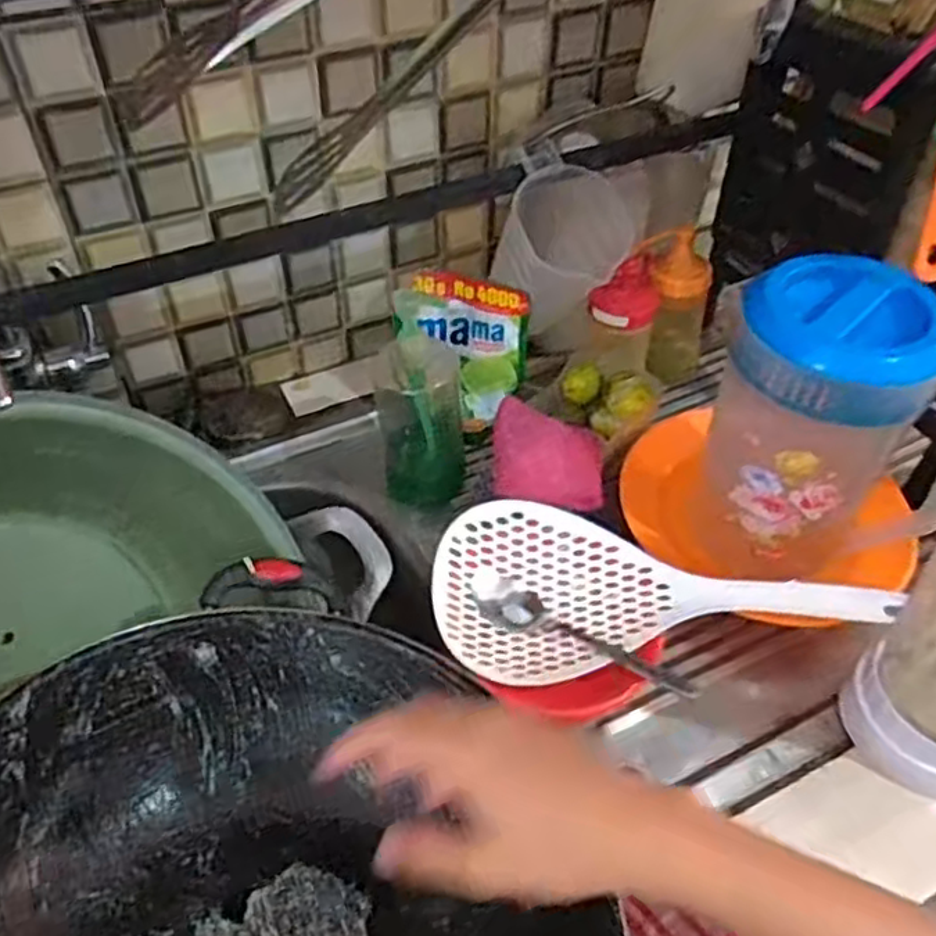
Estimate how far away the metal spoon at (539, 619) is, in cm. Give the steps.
Opposite edges: (471, 586), (693, 698)
True size across the line of sight ≈ 16.8 cm
Size in the image = √((693 − 471)² + (698 − 586)²) = 249 px
Focal length ≈ 820 px
Distance from the camera = focal length × true size / size in the image = 820 × 16.8 / 249 = 55.3 cm
